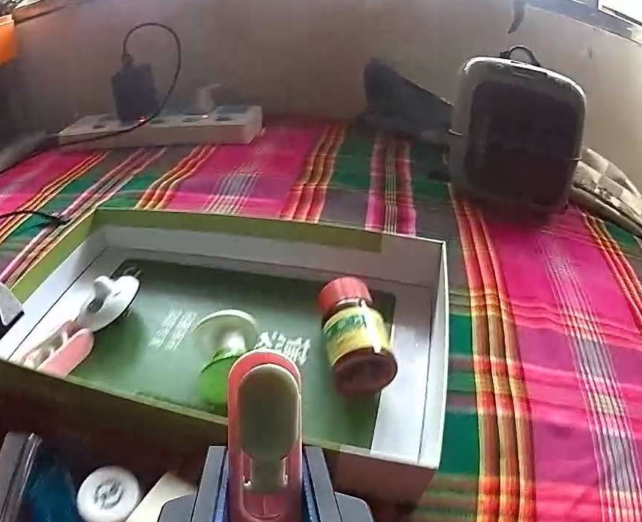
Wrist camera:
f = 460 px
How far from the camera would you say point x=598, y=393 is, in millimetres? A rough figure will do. Approx. 223 mm
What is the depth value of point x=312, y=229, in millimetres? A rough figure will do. Approx. 278 mm
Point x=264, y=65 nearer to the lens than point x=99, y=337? No
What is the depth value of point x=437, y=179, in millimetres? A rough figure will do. Approx. 440 mm
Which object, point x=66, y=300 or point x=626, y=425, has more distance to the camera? Point x=66, y=300
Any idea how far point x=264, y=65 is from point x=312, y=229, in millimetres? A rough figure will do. Approx. 365 mm
